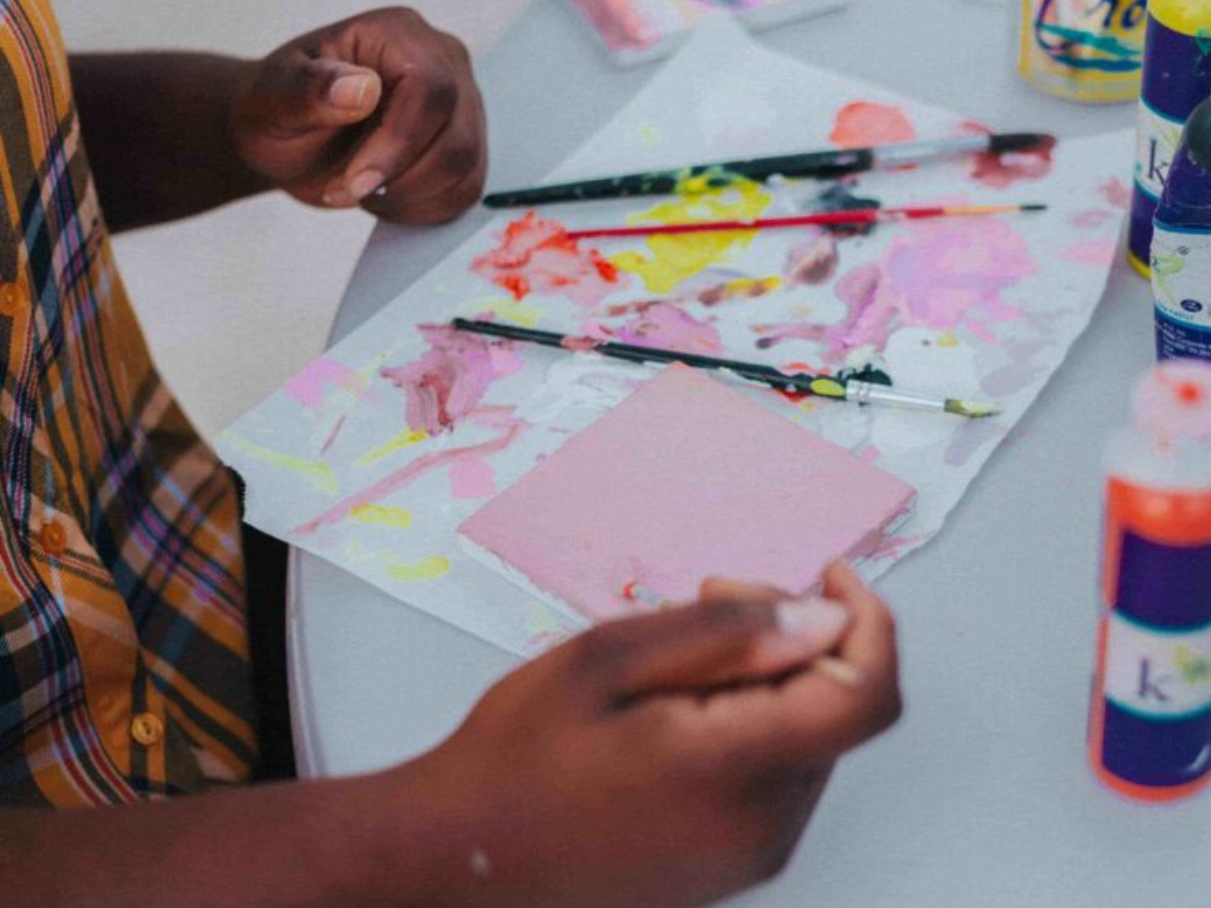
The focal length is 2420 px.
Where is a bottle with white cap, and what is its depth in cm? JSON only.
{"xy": [1170, 583], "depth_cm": 77.4}
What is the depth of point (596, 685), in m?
0.796
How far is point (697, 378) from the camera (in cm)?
98.4
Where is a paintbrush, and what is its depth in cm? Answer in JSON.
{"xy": [771, 169], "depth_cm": 109.2}
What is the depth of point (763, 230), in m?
1.071
